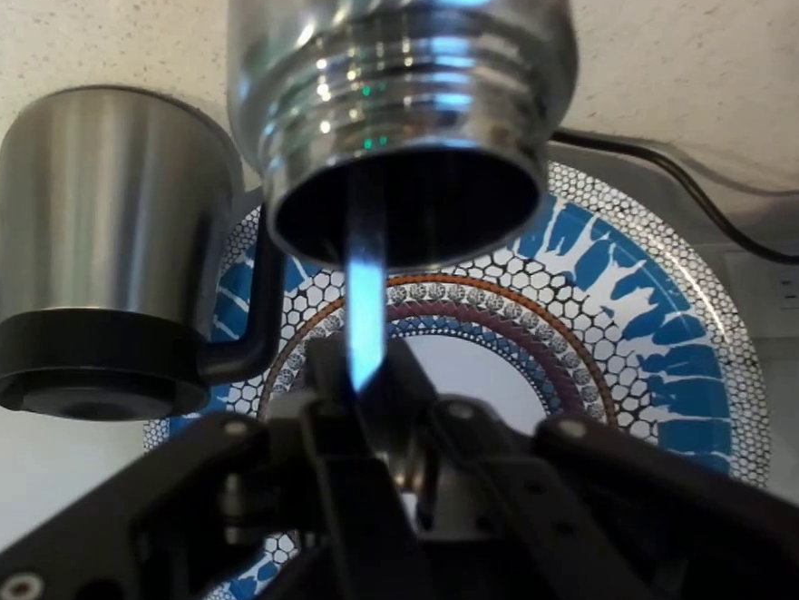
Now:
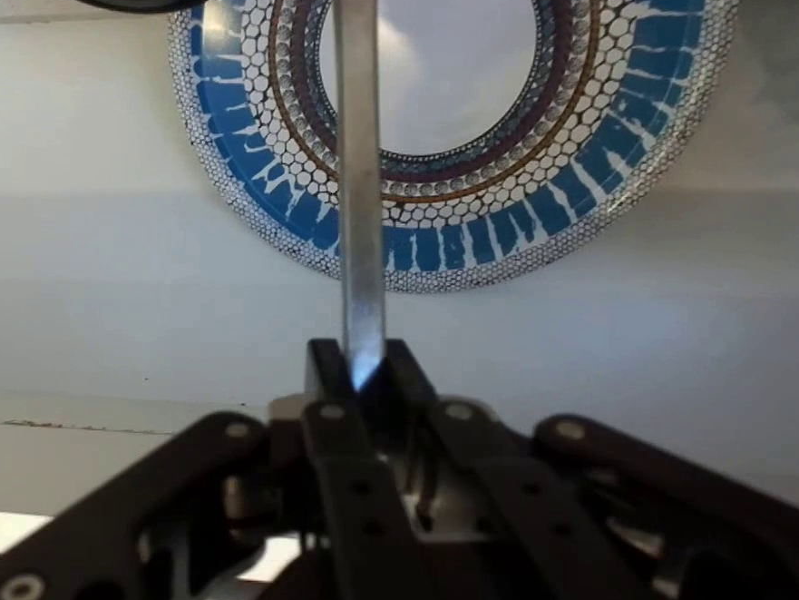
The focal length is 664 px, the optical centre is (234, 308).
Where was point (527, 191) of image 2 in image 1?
out of view
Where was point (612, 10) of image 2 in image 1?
[629, 413]
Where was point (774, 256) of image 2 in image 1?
out of view
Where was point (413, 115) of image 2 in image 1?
hidden
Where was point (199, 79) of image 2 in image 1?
hidden
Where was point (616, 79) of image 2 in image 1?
hidden
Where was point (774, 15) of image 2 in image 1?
[781, 393]
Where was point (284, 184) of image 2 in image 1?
hidden
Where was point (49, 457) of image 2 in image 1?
out of view
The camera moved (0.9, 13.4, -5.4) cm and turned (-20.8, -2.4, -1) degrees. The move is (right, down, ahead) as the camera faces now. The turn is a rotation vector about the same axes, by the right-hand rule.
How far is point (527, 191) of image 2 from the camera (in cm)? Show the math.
Match in image 1: out of view, so can't triangulate
Depth ≈ 56.8 cm
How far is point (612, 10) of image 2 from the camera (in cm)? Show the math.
Match in image 1: (629, 413)
Lens distortion: small
Corrected for the turn = (629, 413) rotated by (20.8, 2.4, 1) degrees = (671, 176)
Shift in y = 176 − 10 = 166 px
Pixels from centre = 176 − 308 = -132 px
Depth = (focal length × move down − pixels from centre × move ahead) / shift = (664 × 13.4 − (-132) × (-5.4)) / 166 = (8897.6 − 712.8) / 166 = 8184.8 / 166 = 49.3 cm
